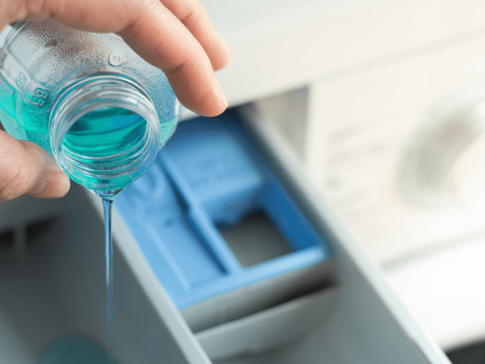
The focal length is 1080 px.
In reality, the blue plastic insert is 6.4 cm wide.
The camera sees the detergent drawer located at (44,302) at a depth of 43.0 cm.
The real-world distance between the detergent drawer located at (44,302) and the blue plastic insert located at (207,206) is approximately 7.7 cm.
